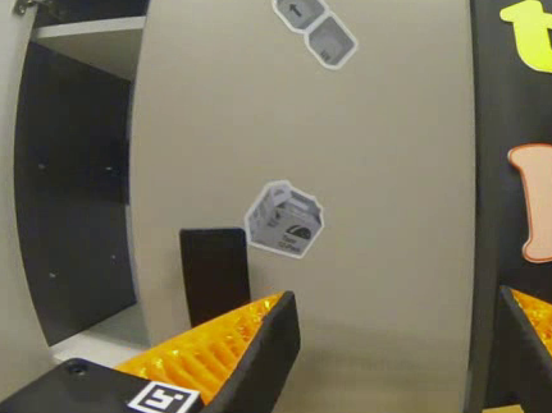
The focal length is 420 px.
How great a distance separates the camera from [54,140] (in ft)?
1.654

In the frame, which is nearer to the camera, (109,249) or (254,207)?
(254,207)

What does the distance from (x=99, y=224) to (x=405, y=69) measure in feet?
1.851

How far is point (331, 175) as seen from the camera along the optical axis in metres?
0.279

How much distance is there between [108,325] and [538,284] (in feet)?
2.865

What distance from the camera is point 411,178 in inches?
11.28

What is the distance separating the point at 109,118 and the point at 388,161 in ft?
1.700

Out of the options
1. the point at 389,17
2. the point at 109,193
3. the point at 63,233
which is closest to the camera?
the point at 389,17

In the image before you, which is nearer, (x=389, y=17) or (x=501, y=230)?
(x=389, y=17)

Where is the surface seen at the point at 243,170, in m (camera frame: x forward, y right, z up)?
(0.267, -0.021, 0.026)

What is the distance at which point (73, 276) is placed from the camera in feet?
1.865

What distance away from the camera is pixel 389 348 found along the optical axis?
0.998ft

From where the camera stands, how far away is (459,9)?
0.273 metres

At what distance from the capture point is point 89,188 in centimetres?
60.7

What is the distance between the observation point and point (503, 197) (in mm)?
776

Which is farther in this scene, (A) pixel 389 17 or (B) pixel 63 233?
(B) pixel 63 233

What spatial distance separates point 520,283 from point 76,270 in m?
0.855

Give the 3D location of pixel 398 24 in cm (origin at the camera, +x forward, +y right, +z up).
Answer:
(26.9, 8.8, 15.6)

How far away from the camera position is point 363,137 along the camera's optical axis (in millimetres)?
278

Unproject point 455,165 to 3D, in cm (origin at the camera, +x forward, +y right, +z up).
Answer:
(28.9, 13.6, 3.3)

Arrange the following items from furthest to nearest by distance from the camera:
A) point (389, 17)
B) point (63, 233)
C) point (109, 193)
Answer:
point (109, 193)
point (63, 233)
point (389, 17)

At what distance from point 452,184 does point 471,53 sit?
0.413 ft

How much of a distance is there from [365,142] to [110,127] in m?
0.508
